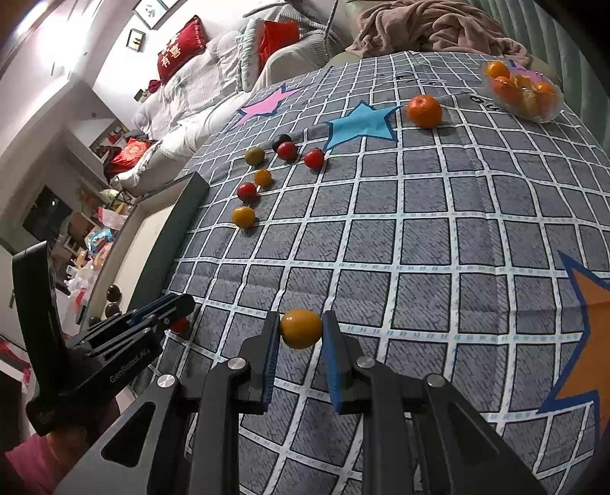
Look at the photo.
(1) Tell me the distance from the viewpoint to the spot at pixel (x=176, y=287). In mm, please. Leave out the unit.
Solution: 234
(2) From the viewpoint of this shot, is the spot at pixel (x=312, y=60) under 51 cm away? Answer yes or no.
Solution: no
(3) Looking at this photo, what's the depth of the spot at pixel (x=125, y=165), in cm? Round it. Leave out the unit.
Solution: 190
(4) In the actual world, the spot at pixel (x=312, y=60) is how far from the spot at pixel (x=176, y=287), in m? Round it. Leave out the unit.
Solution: 1.00
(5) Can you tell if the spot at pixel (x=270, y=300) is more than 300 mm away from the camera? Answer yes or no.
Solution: no
